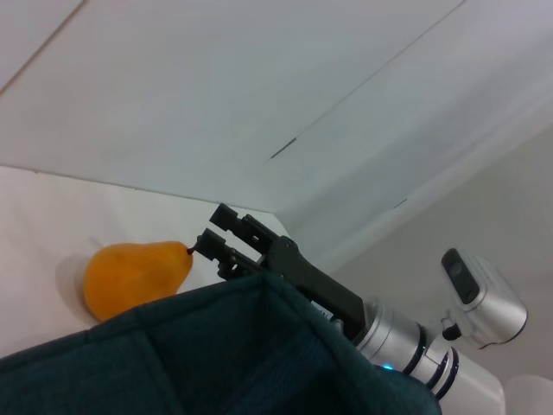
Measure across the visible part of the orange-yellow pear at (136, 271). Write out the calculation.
Physical size: about 8.2 cm
Edge pixels: (83, 292), (187, 252)
Size in pixels = sqrt((187 - 83)^2 + (292 - 252)^2) = 111 px
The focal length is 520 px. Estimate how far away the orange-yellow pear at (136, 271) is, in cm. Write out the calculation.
Distance = focal length * physical size / size in pixels = 520 * 8.2 / 111 = 38.4 cm
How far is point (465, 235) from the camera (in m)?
1.533
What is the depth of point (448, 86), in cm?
78.3
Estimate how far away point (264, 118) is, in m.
0.582
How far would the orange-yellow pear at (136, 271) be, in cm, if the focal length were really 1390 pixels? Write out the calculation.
Distance = focal length * physical size / size in pixels = 1390 * 8.2 / 111 = 102.7 cm
